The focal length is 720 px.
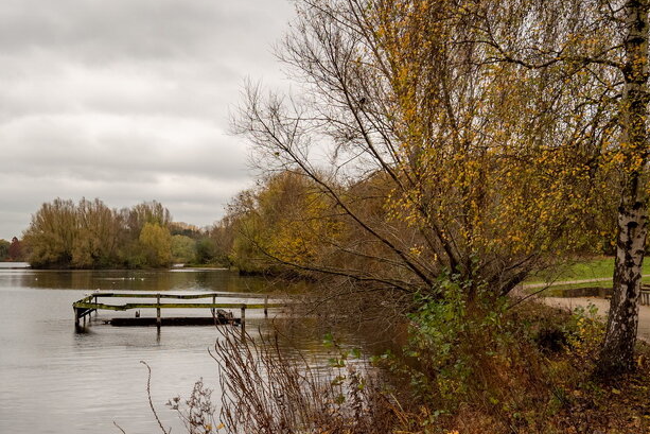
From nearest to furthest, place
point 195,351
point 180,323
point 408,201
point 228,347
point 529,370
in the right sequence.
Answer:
point 228,347
point 529,370
point 408,201
point 195,351
point 180,323

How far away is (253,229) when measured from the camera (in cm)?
2473

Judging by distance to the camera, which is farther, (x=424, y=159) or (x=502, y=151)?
(x=424, y=159)

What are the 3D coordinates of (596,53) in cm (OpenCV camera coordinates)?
(323, -197, 926)

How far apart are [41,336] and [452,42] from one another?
2532 centimetres

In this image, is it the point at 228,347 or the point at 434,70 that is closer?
the point at 228,347

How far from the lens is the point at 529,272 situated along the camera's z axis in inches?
599

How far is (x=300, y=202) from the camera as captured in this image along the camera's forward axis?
1744 centimetres

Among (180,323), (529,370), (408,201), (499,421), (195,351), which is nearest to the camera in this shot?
(499,421)

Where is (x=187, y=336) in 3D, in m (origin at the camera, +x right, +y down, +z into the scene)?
(-6.07, 5.27, 30.90)

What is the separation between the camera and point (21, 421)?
14.2 m

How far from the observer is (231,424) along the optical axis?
20.4 ft

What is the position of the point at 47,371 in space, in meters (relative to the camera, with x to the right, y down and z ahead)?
(-8.39, 4.69, 20.74)

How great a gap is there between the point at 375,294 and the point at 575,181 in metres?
7.42

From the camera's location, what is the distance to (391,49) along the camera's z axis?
43.9 ft

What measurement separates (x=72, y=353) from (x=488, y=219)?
1744cm

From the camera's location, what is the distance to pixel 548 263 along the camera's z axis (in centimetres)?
1451

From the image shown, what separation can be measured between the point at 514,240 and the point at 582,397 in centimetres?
323

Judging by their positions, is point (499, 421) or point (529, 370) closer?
point (499, 421)

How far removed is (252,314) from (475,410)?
101 feet

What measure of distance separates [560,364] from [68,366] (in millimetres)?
15628

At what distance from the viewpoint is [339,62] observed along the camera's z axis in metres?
15.1

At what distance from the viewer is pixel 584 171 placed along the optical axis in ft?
29.7
